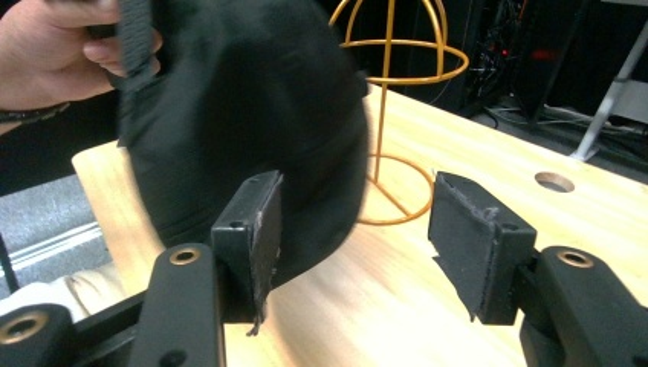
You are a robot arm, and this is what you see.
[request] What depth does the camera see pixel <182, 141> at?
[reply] In camera coordinates, pixel <182, 141> has a depth of 0.166m.
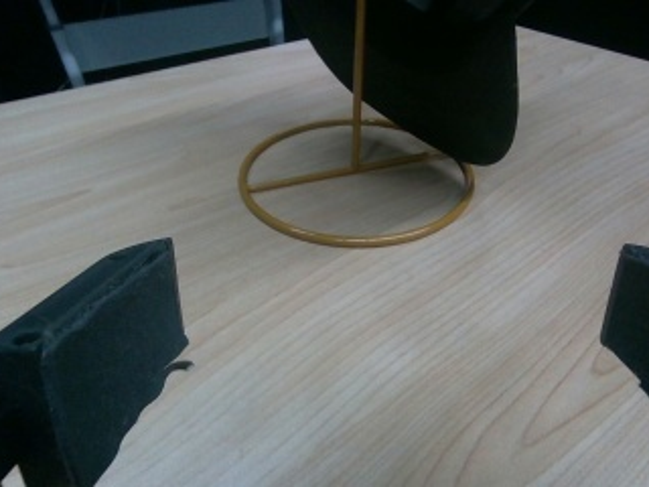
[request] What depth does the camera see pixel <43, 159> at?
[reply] In camera coordinates, pixel <43, 159> has a depth of 0.337m.
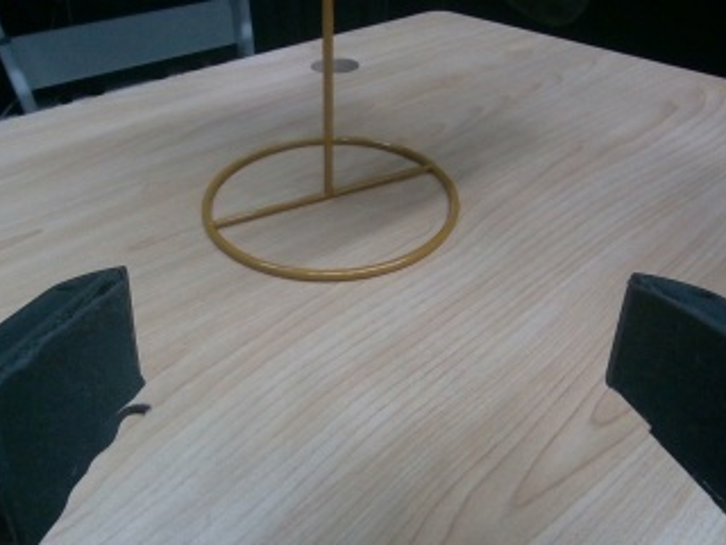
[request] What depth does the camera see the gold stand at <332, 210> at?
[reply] In camera coordinates, the gold stand at <332, 210> has a depth of 0.305m.
